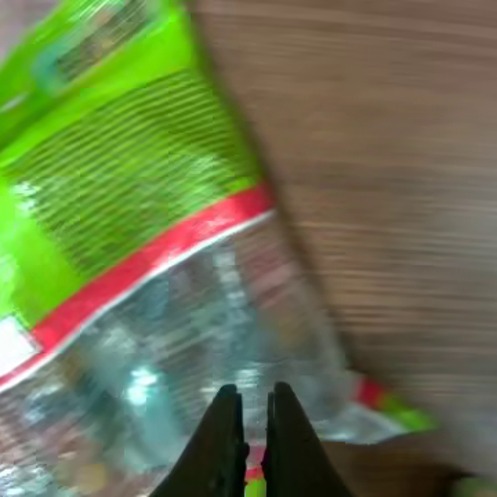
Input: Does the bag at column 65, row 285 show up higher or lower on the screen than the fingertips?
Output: higher
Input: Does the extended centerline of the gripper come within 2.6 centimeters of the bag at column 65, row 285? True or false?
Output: false
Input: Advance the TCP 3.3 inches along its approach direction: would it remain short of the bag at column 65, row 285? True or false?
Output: false
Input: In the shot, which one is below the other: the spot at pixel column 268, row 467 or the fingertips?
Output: the spot at pixel column 268, row 467
